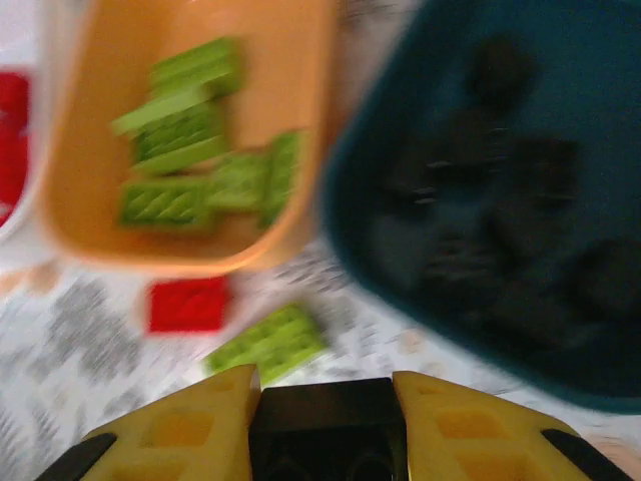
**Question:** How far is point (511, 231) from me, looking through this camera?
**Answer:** Close to 18.1 centimetres.

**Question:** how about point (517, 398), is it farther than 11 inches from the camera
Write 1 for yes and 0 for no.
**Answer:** 0

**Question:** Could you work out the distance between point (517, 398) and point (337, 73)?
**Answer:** ~22.3 centimetres

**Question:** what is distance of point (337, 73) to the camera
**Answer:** It's 26.5 centimetres away.

